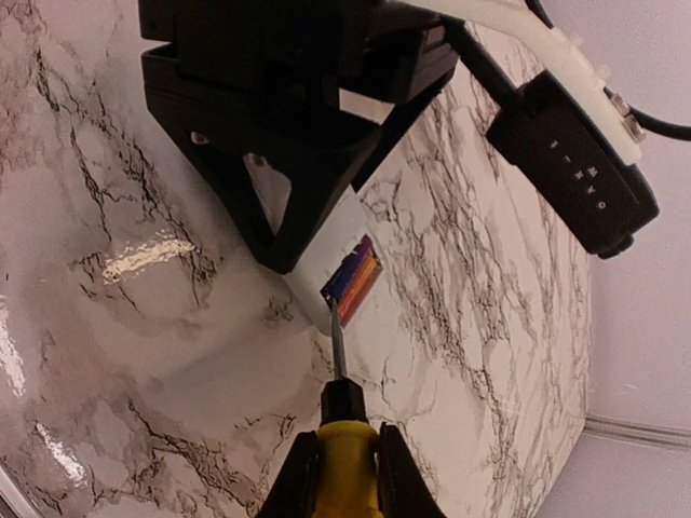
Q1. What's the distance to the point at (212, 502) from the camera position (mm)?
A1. Approximately 148 mm

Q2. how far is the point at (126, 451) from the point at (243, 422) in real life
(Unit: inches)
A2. Approximately 2.3 in

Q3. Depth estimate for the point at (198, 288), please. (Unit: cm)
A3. Approximately 15.0 cm

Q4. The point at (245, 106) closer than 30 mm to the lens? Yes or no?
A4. No

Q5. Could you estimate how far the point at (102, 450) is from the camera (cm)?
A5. Approximately 11.9 cm

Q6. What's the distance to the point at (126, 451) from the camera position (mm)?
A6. Approximately 126 mm

